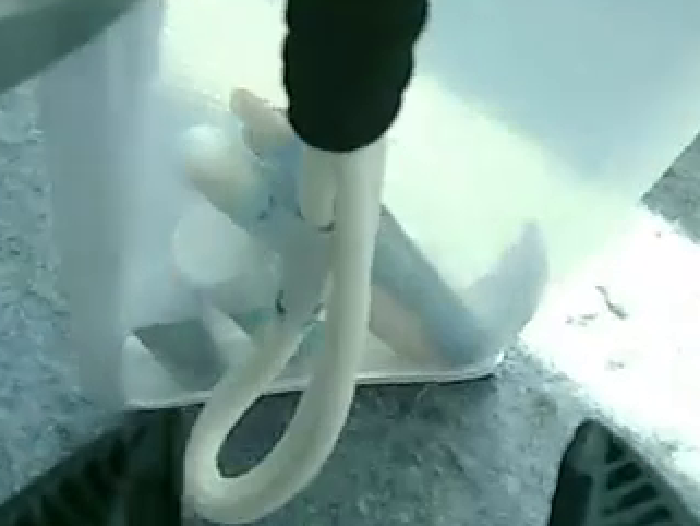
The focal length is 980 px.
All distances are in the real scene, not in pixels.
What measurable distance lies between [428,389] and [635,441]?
0.194ft

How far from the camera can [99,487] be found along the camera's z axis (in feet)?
0.35

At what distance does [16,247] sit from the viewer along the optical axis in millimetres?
294

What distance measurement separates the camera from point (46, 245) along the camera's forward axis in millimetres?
296

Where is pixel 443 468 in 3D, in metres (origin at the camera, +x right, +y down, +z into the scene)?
(0.026, 0.056, 0.275)

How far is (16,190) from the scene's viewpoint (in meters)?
0.30

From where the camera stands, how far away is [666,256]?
12.67 inches

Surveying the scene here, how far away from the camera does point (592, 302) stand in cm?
30.9

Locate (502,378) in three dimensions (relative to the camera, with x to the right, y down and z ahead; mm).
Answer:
(44, 34, 292)

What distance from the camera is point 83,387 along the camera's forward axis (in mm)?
264

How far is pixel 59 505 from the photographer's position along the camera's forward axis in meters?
0.10

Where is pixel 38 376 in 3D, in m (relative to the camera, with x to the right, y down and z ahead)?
(-0.089, 0.032, 0.274)

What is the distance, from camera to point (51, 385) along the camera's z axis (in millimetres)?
273

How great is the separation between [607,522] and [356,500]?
16.6cm
